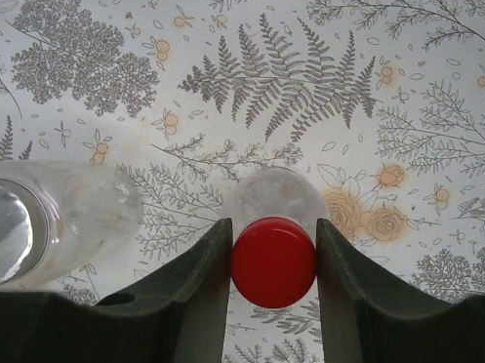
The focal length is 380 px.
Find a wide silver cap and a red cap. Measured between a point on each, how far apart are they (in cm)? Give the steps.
Wide silver cap: pixel (6, 218), depth ≈ 18.1 cm
Red cap: pixel (272, 262), depth ≈ 13.5 cm
Offset in the image plane ≈ 12.9 cm
Depth offset = 18.1 - 13.5 = 4.6 cm
Straight-line distance = √(offset in the image plane² + depth offset²) = √(12.9² + 4.6²) = 13.7 cm
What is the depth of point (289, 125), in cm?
30.9
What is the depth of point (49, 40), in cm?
30.8
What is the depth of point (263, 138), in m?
0.309
